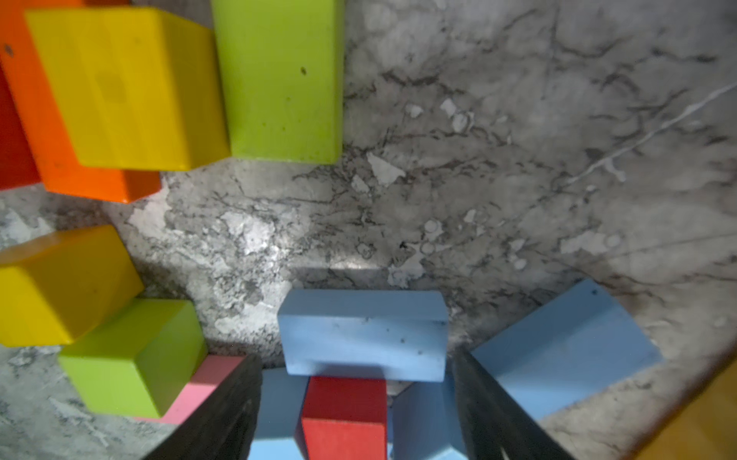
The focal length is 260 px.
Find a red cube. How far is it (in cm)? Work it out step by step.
Position in the image: (344, 411)
Edges: (301, 418), (386, 418)
Size in the image = 386 - 301 = 85 px
Real size ≈ 2.9 cm
Distance = focal length * real size / size in the image = 260 * 2.9 / 85 = 8.9 cm
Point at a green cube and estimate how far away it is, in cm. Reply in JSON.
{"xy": [129, 366], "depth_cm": 8.7}
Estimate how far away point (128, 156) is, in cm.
6.0
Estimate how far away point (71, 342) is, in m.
0.087
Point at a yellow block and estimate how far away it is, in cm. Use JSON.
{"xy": [129, 61], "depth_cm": 5.3}
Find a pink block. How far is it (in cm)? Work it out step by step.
Position in the image: (216, 368)
Edges: (157, 421), (232, 357)
Size in the image = sqrt((232 - 157)^2 + (421 - 357)^2) = 99 px
Real size ≈ 4.8 cm
Distance = focal length * real size / size in the image = 260 * 4.8 / 99 = 12.6 cm
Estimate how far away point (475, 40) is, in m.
0.070
